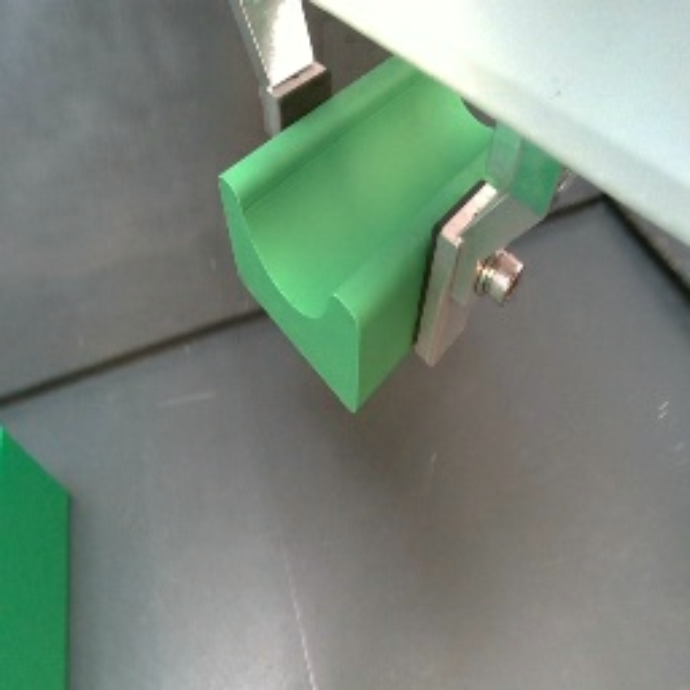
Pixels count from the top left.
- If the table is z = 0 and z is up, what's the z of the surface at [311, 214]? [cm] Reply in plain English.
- Its height is 9.1 cm.
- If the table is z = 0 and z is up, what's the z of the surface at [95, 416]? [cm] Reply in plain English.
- It's 0.0 cm up.
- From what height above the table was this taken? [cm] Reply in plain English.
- It's 18.6 cm up.
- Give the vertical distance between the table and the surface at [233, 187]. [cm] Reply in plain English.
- Its height is 10.2 cm.
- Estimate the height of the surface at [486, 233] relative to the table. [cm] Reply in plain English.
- It's 11.2 cm up.
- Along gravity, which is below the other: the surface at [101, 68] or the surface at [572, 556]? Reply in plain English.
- The surface at [572, 556] is lower.
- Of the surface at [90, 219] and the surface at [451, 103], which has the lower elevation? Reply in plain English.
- It's the surface at [90, 219].
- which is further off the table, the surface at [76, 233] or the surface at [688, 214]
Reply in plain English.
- It's the surface at [688, 214].
